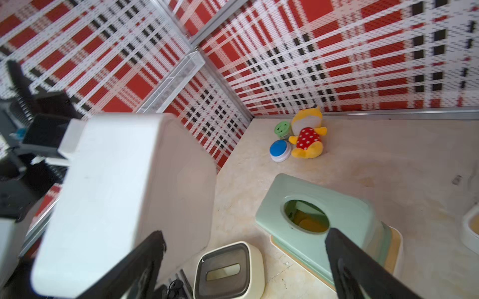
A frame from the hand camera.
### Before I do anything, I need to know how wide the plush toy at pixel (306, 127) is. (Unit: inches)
4.2

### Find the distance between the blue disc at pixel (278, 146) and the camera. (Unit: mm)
648

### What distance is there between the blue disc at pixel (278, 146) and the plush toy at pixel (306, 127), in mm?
127

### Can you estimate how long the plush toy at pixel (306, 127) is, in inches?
6.7

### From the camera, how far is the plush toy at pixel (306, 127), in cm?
56.9

